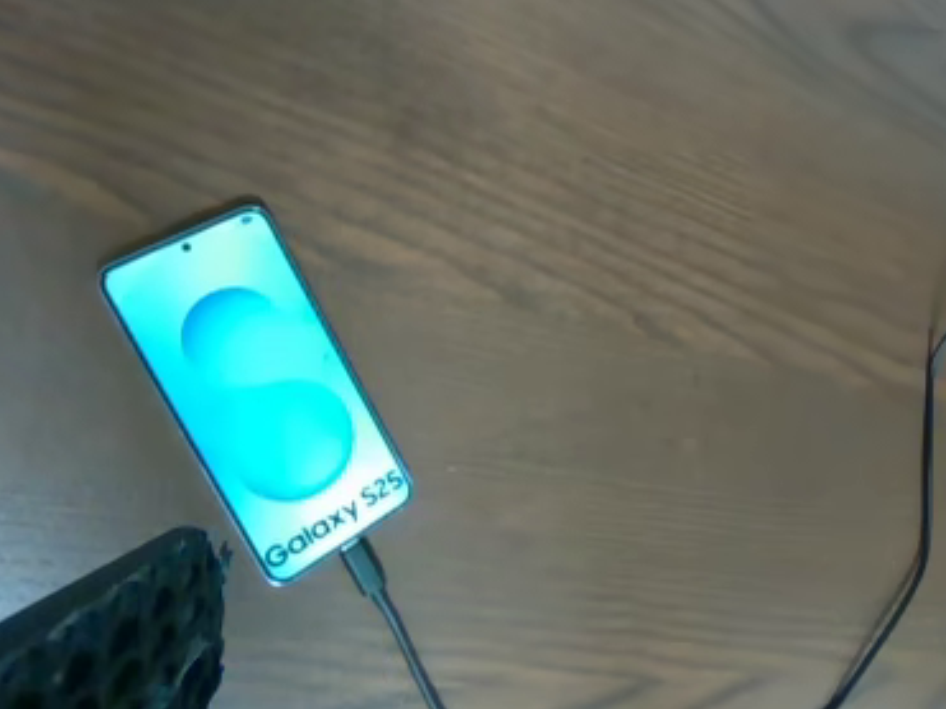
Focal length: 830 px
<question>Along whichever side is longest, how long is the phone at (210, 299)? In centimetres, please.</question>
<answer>14.5 centimetres end to end.</answer>
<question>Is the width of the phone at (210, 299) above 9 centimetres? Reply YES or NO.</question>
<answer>NO</answer>
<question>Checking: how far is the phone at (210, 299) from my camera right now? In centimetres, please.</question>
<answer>Around 33.2 centimetres.</answer>
